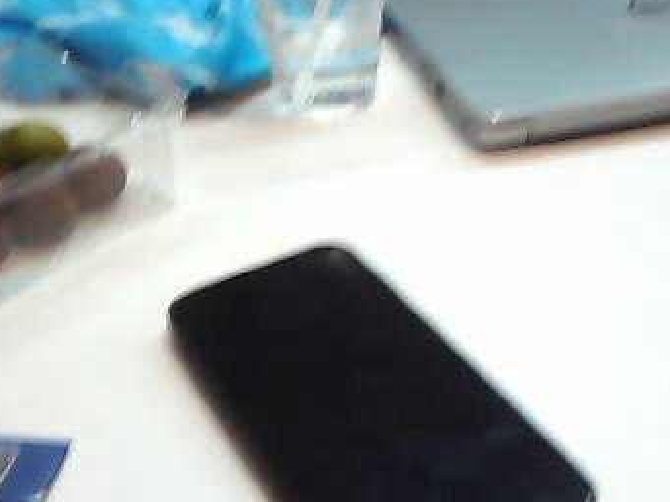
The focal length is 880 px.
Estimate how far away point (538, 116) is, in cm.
44.6
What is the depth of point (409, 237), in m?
0.391
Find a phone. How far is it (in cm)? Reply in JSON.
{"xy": [372, 430], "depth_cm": 28.4}
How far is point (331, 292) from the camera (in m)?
0.344
